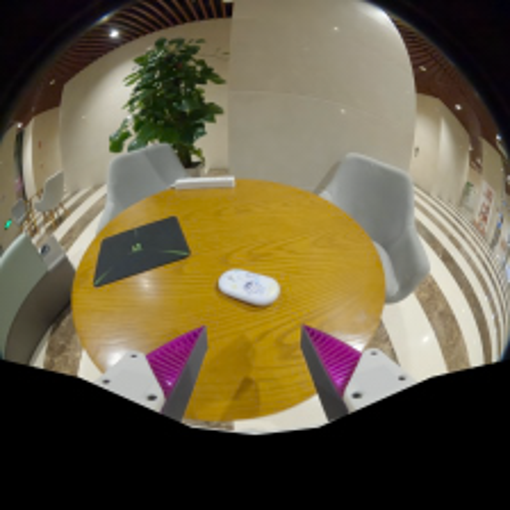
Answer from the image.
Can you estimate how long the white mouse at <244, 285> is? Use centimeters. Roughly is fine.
10 cm.

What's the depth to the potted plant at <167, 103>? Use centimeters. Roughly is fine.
113 cm.

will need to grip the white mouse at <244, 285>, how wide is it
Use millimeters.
48 mm.

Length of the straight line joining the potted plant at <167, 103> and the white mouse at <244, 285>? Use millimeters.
1653 mm.

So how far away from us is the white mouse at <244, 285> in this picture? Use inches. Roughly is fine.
13 in.

